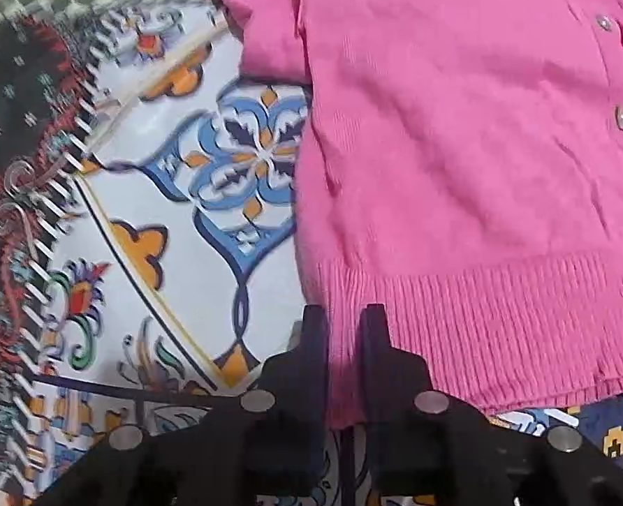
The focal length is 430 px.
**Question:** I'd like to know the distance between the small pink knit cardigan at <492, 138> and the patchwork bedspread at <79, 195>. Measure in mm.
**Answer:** 182

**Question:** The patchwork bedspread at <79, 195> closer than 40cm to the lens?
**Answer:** yes

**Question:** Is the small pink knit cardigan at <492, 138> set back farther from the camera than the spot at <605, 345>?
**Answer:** yes

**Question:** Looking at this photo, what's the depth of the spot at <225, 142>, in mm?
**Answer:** 184

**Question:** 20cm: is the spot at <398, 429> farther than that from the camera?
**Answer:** no

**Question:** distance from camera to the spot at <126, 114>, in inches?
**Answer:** 7.4

